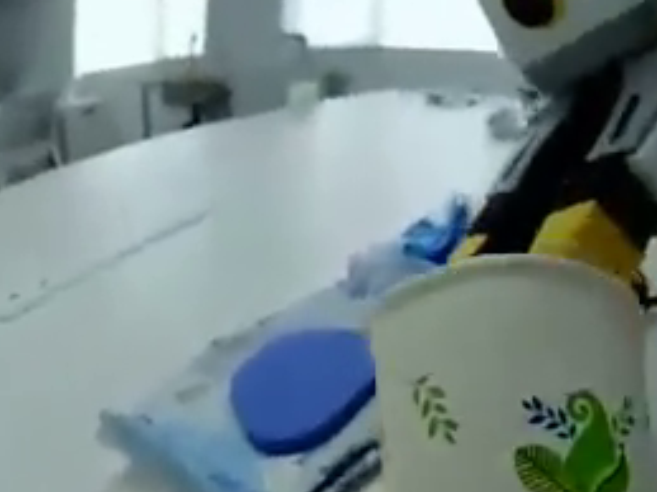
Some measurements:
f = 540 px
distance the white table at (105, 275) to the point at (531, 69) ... 40.4 cm
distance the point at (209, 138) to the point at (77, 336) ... 82.9 cm
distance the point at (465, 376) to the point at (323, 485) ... 14.5 cm
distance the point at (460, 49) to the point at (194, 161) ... 188.9 cm
